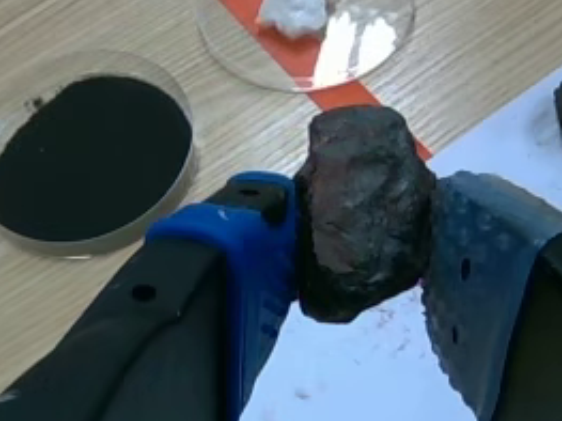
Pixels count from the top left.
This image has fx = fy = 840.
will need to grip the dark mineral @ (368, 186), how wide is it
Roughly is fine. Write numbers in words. Twenty-one millimetres.
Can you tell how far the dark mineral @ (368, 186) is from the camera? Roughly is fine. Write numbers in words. One hundred twenty-seven millimetres.
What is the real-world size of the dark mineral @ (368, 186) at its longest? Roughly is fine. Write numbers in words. Thirty-one millimetres.
